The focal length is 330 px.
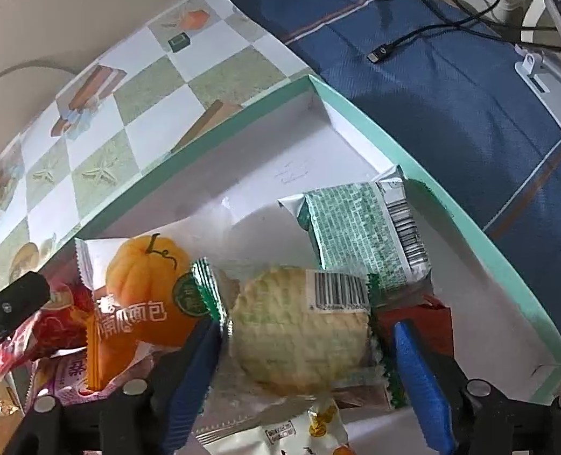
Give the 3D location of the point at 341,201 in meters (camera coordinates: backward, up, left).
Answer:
(-0.161, 0.013, -0.030)

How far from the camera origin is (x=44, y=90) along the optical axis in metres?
0.30

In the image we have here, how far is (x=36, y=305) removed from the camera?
12.9cm

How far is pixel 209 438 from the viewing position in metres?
0.12

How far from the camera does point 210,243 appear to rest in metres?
0.17

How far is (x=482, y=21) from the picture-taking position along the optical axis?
238mm

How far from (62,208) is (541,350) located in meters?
0.36

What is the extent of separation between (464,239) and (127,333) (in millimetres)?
172

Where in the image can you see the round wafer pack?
[302, 329]

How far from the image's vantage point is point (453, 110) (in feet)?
0.67

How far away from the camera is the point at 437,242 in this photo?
0.17 meters

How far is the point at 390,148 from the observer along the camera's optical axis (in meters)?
0.17

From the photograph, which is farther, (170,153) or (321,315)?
(170,153)

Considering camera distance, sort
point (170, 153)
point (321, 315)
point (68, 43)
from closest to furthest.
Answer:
point (321, 315)
point (170, 153)
point (68, 43)

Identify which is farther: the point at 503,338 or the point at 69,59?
the point at 69,59

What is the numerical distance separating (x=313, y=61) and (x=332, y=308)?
217 mm

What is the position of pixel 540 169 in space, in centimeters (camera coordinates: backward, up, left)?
(-17.5, 4.2, -17.9)

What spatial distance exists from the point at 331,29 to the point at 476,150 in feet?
0.56
